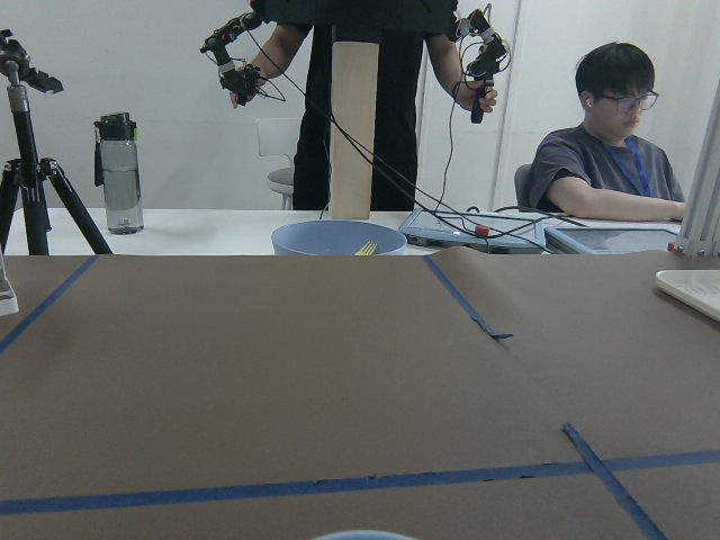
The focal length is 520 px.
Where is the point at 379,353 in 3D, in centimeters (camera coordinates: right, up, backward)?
(1.6, -6.6, -42.8)

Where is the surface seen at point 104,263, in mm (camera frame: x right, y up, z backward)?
(-292, 11, -596)

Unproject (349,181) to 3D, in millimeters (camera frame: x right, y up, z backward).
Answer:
(-26, 213, -1216)

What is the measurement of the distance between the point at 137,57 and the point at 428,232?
5.612ft

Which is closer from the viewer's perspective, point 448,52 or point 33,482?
point 33,482

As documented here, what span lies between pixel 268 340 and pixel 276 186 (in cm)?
153.2

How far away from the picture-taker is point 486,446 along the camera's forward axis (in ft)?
1.058

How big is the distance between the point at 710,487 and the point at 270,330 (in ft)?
1.083

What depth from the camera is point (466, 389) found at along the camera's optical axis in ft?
1.254

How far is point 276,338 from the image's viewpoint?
44.5cm

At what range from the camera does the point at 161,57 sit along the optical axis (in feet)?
7.085

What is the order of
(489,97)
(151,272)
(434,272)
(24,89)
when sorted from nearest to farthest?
(151,272)
(434,272)
(24,89)
(489,97)

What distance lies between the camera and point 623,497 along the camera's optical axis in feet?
0.941

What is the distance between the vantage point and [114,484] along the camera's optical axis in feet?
0.912

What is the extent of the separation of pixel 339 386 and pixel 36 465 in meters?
0.189

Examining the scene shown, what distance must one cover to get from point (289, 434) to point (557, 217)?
112.0cm

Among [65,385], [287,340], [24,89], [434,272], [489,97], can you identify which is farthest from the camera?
[489,97]

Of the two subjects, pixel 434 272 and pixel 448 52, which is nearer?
pixel 434 272

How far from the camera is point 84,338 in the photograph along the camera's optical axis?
1.408 feet

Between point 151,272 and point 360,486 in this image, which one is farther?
point 151,272

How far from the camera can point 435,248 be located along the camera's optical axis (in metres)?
1.056

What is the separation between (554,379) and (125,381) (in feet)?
1.040

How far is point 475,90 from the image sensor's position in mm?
1331
